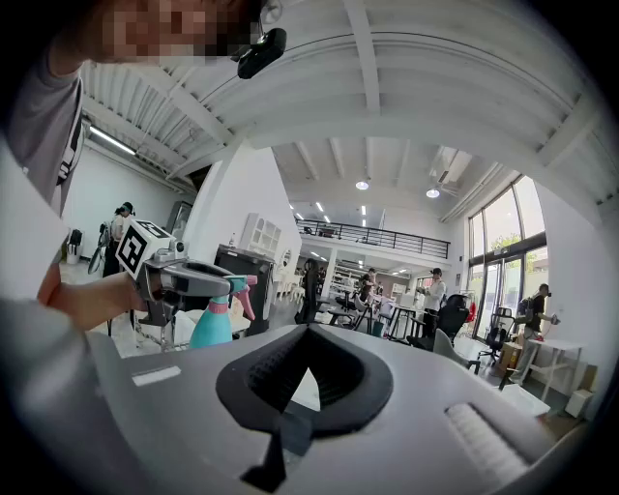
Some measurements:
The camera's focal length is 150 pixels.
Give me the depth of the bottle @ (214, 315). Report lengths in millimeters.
182mm.
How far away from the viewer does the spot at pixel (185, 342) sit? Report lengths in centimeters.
57.5cm.
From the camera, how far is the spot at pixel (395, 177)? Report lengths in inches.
225.5in.
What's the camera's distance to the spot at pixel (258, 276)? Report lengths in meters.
1.592m.
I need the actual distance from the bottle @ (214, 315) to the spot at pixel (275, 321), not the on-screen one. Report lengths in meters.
2.658m.
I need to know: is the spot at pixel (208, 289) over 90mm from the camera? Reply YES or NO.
YES.
